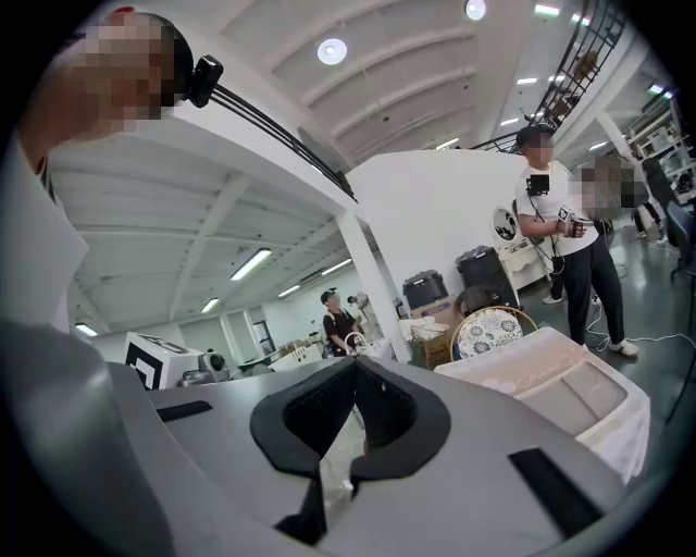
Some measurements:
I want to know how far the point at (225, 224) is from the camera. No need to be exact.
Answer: Somewhere near 1.7 m.
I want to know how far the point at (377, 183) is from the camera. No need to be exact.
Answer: Somewhere near 2.9 m.
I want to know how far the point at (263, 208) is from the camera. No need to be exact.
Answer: Somewhere near 1.8 m.
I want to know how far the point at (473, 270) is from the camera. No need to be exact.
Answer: Somewhere near 1.8 m.
